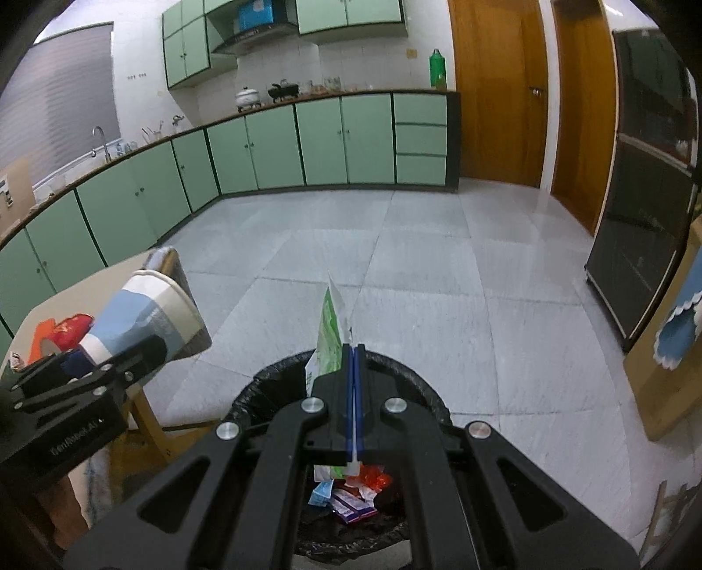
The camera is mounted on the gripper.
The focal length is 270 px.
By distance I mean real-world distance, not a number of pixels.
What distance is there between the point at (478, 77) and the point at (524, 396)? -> 234.2 cm
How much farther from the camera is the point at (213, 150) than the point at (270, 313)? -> 100.3 cm
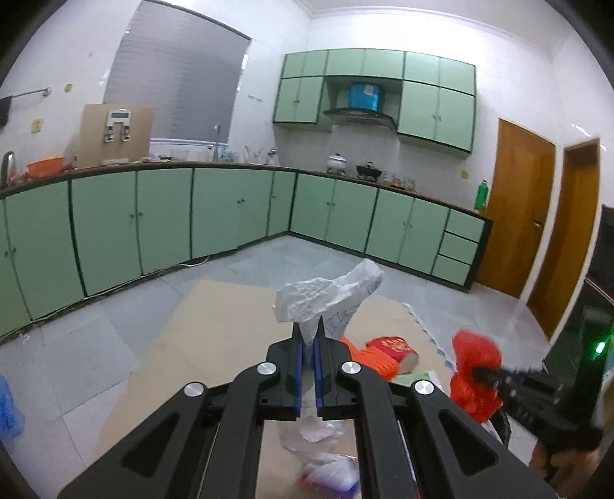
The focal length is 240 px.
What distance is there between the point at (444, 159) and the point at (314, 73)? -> 179.1 cm
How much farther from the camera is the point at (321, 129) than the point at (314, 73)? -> 46.7 cm
